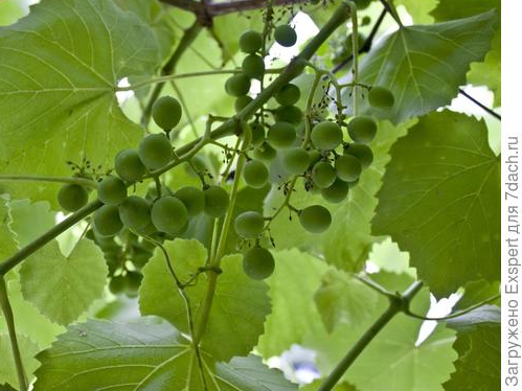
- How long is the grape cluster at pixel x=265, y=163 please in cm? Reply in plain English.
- close to 13.0 centimeters
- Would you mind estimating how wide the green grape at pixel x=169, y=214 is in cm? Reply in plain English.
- I'd put it at 1.4 centimeters.
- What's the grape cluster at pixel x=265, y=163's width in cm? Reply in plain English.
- Something like 8.0 centimeters.
